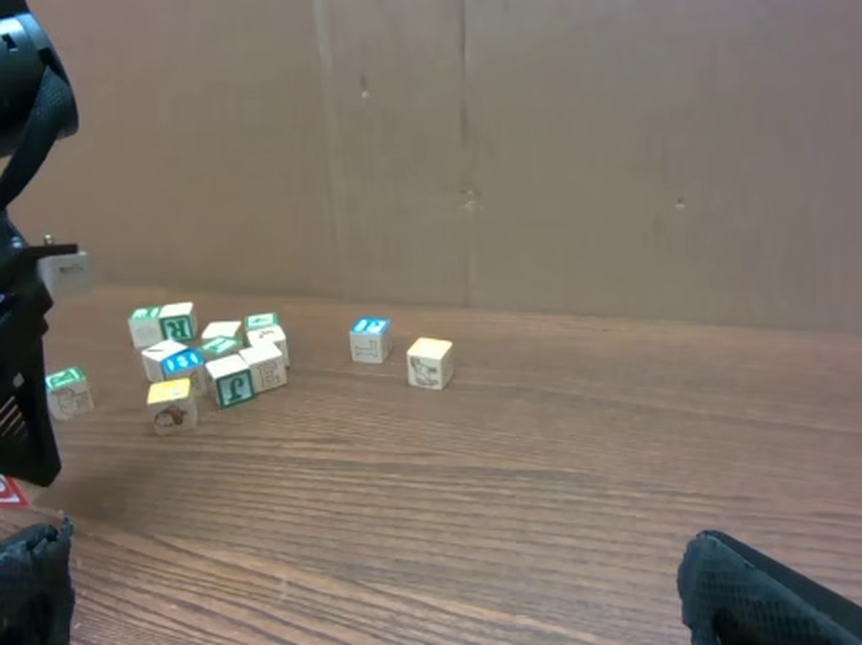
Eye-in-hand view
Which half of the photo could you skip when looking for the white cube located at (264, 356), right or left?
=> Right.
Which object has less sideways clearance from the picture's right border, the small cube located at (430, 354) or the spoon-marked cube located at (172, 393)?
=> The small cube.
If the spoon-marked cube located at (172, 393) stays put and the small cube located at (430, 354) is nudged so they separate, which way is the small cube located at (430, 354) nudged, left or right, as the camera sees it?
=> Right.
